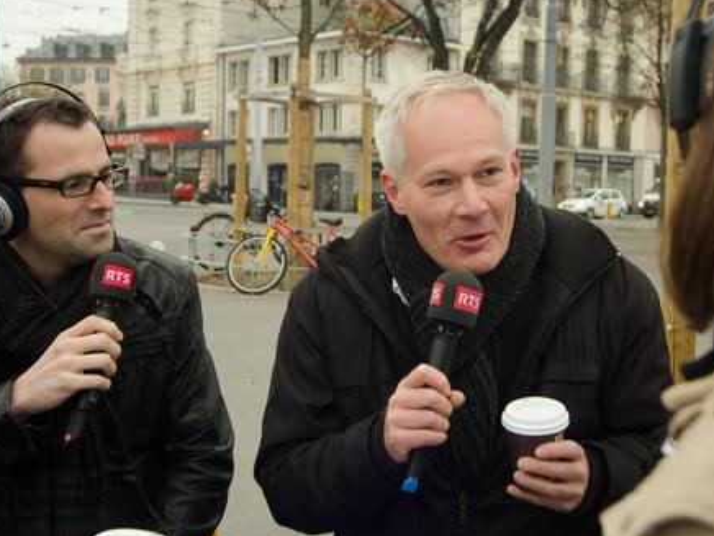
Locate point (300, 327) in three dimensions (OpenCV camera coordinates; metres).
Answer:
(-0.13, 0.14, 2.29)

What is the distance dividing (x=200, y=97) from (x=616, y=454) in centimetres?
5364

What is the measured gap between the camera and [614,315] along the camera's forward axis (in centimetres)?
222

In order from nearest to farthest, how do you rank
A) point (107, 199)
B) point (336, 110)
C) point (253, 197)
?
point (107, 199) → point (253, 197) → point (336, 110)

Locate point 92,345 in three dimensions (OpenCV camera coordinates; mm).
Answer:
(-560, 163, 2066)

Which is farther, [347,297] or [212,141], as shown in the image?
[212,141]

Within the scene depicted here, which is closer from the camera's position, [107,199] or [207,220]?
[107,199]

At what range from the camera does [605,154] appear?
55.2 meters

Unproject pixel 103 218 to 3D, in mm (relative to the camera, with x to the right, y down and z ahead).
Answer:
(-658, -128, 2531)

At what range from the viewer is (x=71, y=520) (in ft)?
7.73

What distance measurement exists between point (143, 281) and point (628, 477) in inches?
51.6

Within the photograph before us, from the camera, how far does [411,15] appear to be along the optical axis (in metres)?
13.4

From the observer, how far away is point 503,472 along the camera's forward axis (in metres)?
2.09

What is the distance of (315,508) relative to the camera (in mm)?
2110

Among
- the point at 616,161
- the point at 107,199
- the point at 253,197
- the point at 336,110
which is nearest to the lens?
the point at 107,199

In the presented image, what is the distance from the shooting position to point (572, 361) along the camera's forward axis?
215 cm

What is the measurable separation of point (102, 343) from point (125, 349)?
39cm

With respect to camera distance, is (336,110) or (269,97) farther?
(336,110)

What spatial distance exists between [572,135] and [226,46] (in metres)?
19.8

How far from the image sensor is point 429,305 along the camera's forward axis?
1998mm

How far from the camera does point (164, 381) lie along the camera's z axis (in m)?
2.52

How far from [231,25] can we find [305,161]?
4315cm

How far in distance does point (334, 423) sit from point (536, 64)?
52587mm
